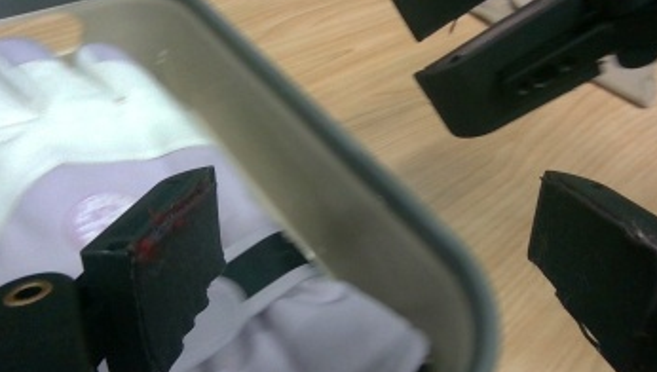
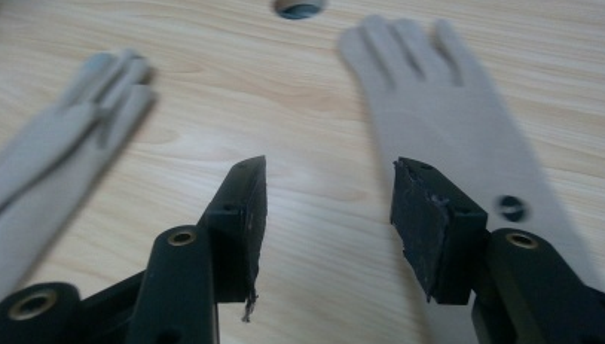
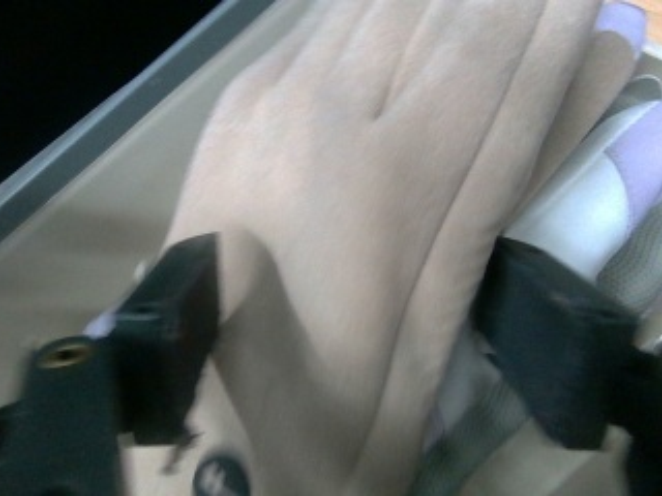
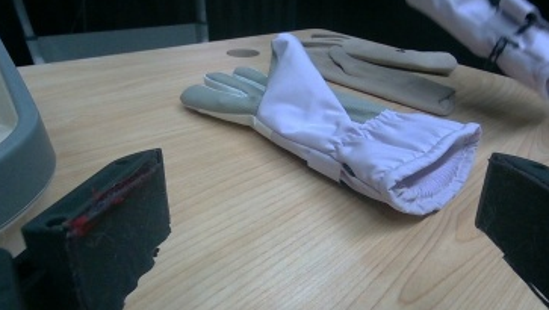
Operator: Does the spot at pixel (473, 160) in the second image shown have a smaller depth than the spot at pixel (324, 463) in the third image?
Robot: Nope.
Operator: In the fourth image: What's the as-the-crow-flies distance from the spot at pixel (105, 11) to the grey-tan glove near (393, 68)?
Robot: 1.102 metres.
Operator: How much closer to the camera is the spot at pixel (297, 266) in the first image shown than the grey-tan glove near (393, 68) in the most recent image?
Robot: 0.296 metres.
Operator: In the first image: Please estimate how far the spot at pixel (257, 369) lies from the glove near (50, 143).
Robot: 0.117 metres.
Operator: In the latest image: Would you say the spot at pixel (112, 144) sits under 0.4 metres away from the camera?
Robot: Yep.
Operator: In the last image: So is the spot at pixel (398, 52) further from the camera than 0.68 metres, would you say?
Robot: Nope.
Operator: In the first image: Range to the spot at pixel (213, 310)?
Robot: 0.127 metres.
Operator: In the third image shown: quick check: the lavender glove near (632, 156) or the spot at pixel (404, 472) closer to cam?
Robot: The spot at pixel (404, 472).
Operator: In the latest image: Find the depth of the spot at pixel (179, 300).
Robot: 0.144 metres.
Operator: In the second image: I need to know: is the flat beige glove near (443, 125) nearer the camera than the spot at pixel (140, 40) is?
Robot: Yep.
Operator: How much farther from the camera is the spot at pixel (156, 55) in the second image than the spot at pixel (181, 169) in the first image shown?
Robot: 0.099 metres.
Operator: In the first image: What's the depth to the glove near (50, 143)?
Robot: 0.160 metres.
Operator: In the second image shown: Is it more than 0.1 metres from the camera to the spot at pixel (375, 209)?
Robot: Yep.
